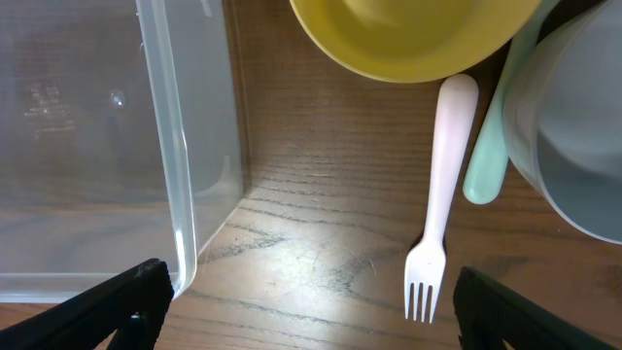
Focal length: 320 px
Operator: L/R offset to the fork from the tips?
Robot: The left-right offset of the fork with respect to the end effector is 3.1 inches to the right.
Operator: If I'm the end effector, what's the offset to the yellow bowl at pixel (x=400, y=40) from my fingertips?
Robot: In the end effector's own frame, reaching the yellow bowl takes a move of 2.1 inches to the right, 2.6 inches up and 5.0 inches forward.
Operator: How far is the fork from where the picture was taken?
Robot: The picture puts the fork at a depth of 8.2 inches.
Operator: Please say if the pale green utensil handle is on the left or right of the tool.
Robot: Compared with the jaws, the pale green utensil handle is off to the right.
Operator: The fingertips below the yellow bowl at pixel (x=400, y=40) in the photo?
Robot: Yes.
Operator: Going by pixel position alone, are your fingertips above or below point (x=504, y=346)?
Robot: In the image, the fingertips are above point (x=504, y=346).
